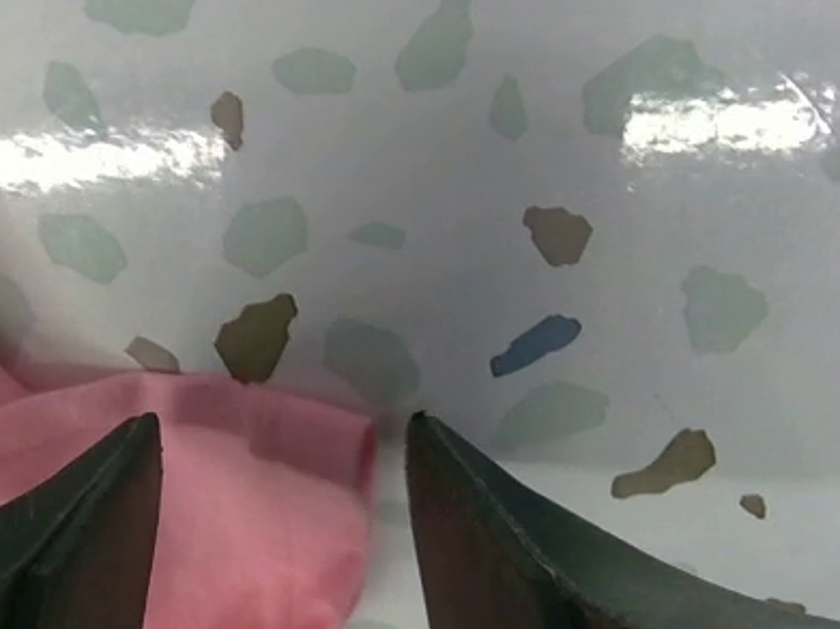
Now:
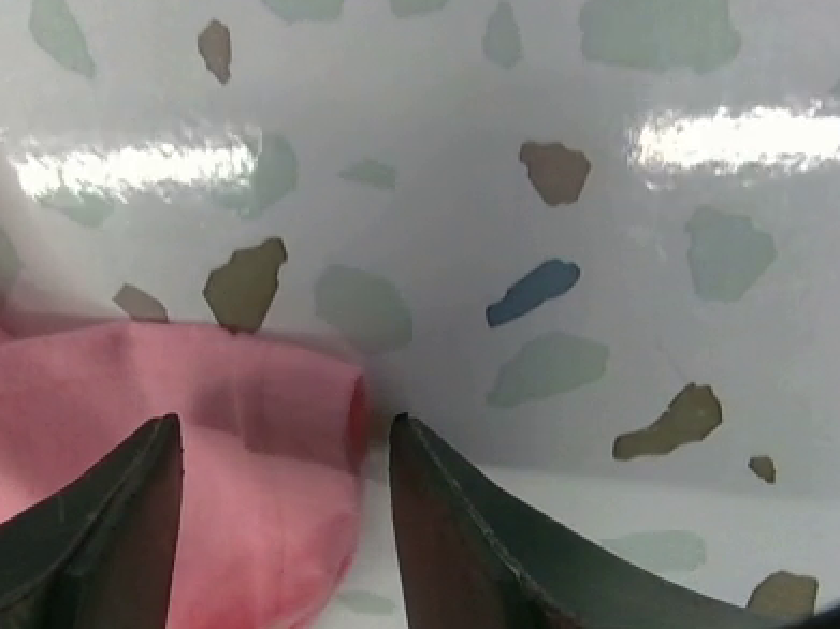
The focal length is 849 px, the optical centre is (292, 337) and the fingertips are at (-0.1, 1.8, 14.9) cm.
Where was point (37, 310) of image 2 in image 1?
[50, 360]
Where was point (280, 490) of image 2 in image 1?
[290, 531]
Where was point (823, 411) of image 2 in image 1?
[812, 453]
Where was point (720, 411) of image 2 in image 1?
[714, 453]
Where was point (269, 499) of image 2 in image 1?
[280, 539]
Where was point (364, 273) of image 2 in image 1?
[372, 327]
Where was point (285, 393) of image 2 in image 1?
[295, 438]
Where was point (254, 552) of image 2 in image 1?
[265, 589]
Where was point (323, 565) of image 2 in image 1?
[333, 600]
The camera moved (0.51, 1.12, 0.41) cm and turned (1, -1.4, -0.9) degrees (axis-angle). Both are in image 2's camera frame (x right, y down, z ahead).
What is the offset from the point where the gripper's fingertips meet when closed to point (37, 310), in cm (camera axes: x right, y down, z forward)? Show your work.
In image 1: (50, 360)
Lens distortion: small
Corrected for the turn = (50, 360) rotated by (-1, 1.4, 0.9) degrees = (72, 371)
Disparity in y = 371 - 310 = 61 px
Pixels from centre = 371 - 337 = 34 px
Depth = (focal length · move down - pixels from centre · move ahead) / disparity = (849 · 1.12 - 34 · 0.41) / 61 = (950.88 - 13.94) / 61 = 936.94 / 61 = 15.4 cm
Right of the camera = (x - centre x) · depth / focal length = (37 - 292) · 15.4 / 849 = -4.6 cm
Down from the camera = (y - centre y) · depth / focal length = (310 - 337) · 15.4 / 849 = -0.5 cm
Offset = (right, down, depth) - fingertips = (-4.6, -0.5, 15.4) - (-0.1, 1.8, 14.9) = (-4.5, -2.3, 0.5) cm
Would closing now pinch that exact spot? no
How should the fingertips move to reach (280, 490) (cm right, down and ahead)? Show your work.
In image 1: (290, 531)
Lens distortion: small
Corrected for the turn = (290, 531) rotated by (-1, 1.4, 0.9) degrees = (308, 547)
Disparity in y = 547 - 490 = 57 px
Pixels from centre = 547 - 337 = 210 px
Depth = (focal length · move down - pixels from centre · move ahead) / disparity = (849 · 1.12 - 210 · 0.41) / 57 = (950.88 - 86.1) / 57 = 864.78 / 57 = 15.2 cm
Right of the camera = (x - centre x) · depth / focal length = (280 - 292) · 15.2 / 849 = -0.2 cm
Down from the camera = (y - centre y) · depth / focal length = (490 - 337) · 15.2 / 849 = 2.7 cm
Offset = (right, down, depth) - fingertips = (-0.2, 2.7, 15.2) - (-0.1, 1.8, 14.9) = (-0.1, 0.9, 0.3) cm
Would closing now pinch that exact spot? yes
